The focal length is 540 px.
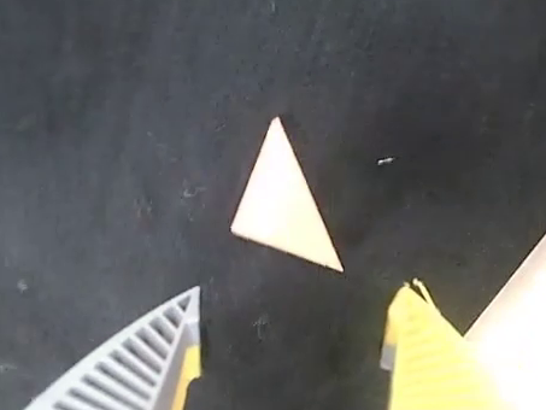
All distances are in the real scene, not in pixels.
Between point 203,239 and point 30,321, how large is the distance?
0.227 feet

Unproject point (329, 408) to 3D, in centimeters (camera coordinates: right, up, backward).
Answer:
(2.2, -7.7, -20.5)

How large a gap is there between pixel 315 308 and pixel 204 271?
41mm

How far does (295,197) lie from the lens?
0.578 feet

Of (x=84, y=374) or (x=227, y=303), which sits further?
(x=227, y=303)

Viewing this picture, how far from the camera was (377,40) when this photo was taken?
161 mm

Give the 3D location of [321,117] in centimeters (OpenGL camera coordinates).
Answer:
(1.5, 2.6, -16.8)

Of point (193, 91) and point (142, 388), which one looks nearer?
point (142, 388)

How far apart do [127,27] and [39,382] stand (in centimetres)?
13.1

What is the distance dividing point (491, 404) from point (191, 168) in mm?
110

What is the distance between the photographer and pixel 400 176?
176 mm

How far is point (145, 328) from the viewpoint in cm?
11.2

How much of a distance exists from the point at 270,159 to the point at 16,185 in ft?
0.266

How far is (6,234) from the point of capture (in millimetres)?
176

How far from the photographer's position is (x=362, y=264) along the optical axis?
7.30 inches

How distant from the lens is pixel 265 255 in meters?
0.183

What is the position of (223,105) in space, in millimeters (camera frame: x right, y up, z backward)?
(-15, 30, -165)

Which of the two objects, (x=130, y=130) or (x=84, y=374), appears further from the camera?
(x=130, y=130)

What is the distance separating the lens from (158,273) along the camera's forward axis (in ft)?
0.600

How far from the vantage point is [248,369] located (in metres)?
0.198

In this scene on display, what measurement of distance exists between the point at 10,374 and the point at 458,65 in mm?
184
